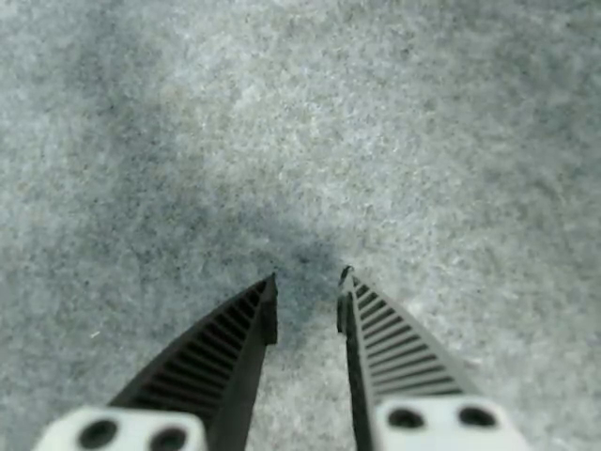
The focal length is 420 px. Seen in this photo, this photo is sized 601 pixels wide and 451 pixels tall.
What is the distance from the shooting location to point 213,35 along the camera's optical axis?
14.0cm

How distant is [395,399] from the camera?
2.97 inches

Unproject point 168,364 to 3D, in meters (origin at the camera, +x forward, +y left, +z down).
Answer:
(0.089, 0.028, 0.029)

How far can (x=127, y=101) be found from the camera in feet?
0.471

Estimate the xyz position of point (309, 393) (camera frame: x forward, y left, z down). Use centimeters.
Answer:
(12.9, -0.3, 5.1)

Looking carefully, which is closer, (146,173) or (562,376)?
(562,376)

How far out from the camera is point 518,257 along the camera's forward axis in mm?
123

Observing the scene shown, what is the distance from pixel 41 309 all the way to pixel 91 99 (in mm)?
74

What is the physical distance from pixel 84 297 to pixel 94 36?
3.52 inches

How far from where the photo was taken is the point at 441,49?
5.06 inches

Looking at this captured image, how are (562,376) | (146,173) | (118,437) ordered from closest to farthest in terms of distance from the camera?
1. (118,437)
2. (562,376)
3. (146,173)

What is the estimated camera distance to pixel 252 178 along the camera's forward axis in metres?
0.135

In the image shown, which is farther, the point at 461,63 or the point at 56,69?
the point at 56,69

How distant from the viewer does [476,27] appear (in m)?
0.127

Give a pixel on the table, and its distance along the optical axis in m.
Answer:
(376, 113), 0.130 m

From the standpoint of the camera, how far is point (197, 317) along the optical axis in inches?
5.36

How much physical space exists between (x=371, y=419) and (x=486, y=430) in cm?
1.9

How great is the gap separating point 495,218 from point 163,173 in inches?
4.11
